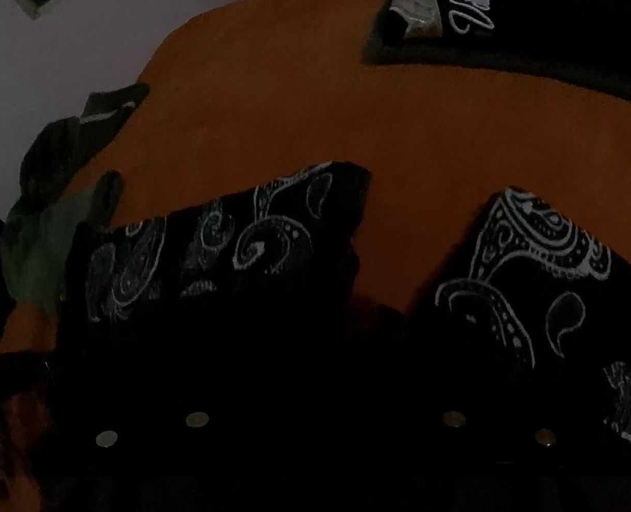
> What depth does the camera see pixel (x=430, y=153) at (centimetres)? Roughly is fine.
17
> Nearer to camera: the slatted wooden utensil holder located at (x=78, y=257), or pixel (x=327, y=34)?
slatted wooden utensil holder not found
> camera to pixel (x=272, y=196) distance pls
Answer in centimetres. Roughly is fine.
20
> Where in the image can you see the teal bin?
no teal bin in this image
